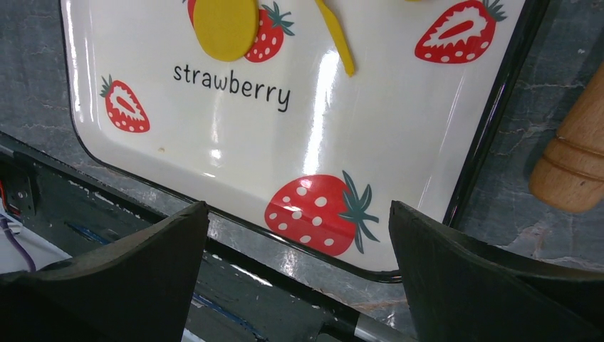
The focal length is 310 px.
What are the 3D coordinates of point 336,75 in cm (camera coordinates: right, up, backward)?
(2.3, 6.2, -19.5)

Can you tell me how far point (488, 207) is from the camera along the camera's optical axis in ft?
0.593

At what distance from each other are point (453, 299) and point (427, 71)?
0.425 feet

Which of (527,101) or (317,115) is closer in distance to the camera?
(527,101)

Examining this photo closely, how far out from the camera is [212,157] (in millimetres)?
257

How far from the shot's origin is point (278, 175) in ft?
0.769

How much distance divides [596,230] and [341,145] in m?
0.145

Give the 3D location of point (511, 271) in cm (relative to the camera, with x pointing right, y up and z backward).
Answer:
(4.5, -2.1, -6.6)

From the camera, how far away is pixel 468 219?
187 millimetres

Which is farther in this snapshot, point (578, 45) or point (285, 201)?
point (285, 201)

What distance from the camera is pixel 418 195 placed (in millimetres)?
193

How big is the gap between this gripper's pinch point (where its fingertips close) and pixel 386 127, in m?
0.082

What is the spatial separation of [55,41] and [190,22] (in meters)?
0.188

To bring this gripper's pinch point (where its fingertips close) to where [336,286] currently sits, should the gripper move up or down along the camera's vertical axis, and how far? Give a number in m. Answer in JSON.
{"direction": "down", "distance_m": 0.073}

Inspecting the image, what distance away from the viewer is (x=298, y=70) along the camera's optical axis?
0.205 meters

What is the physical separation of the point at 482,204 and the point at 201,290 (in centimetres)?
27.0

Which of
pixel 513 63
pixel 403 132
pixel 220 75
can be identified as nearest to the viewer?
pixel 513 63

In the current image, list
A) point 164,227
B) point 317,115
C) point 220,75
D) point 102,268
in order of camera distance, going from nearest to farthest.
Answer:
point 102,268 < point 164,227 < point 317,115 < point 220,75

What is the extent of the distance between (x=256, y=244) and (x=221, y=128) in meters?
0.103

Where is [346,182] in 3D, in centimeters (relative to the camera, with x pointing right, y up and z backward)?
(3.1, -0.7, -21.1)

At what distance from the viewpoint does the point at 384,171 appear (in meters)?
0.198

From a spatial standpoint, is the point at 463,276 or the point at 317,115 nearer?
the point at 463,276

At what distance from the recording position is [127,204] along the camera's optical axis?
33.5 centimetres

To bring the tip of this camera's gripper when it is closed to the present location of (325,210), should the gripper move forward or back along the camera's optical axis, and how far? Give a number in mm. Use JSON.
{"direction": "forward", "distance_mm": 75}

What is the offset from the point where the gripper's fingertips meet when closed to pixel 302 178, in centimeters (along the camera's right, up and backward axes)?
(0.2, 1.3, -7.6)

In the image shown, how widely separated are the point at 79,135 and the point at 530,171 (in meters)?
0.374

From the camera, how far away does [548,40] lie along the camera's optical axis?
149 mm
